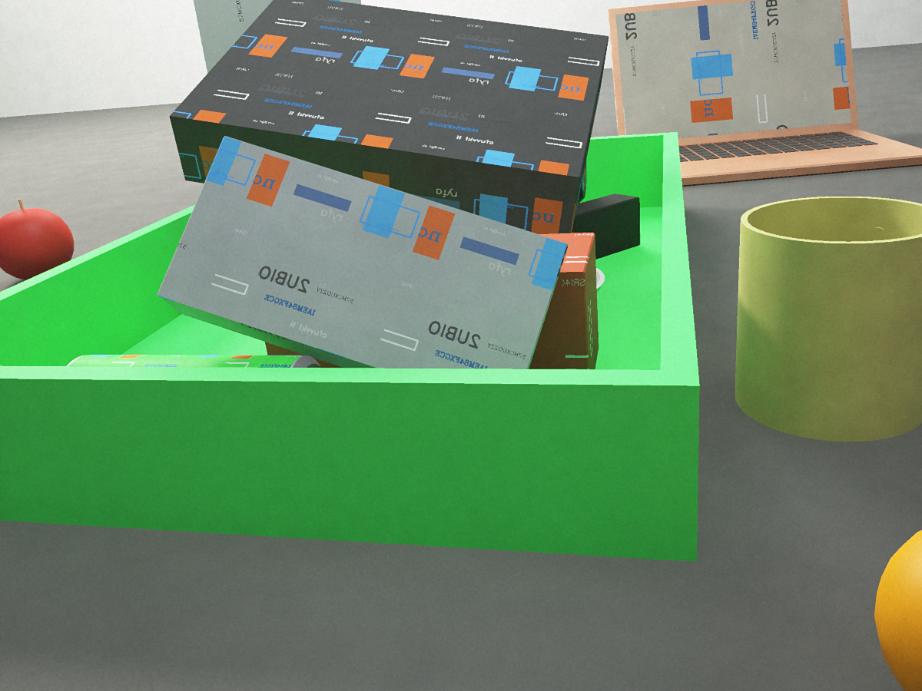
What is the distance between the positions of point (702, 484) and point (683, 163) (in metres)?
0.718

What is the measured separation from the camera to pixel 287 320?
38.7 cm

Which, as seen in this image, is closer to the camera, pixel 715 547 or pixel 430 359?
pixel 715 547

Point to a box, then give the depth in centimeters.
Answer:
[409,105], 61.0 centimeters

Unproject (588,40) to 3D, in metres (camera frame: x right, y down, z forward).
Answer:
(0.107, -0.255, 0.693)

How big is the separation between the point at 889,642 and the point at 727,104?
1013 millimetres

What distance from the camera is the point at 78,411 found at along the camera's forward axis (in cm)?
36.1

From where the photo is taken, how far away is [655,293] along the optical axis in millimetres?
604

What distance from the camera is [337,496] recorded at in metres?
0.347

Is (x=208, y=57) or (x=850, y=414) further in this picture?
(x=208, y=57)

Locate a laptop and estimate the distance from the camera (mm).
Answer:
(746,88), 1126 mm

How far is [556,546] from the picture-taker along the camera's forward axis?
0.332 meters

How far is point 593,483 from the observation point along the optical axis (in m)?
0.317

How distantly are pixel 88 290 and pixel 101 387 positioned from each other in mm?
231

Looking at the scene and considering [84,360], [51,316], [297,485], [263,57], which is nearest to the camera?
[297,485]

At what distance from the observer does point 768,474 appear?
37.3cm

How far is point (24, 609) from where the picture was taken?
0.332 m

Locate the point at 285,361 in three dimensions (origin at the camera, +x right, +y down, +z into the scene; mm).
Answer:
(-85, 8, 403)

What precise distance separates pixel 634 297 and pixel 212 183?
319 millimetres
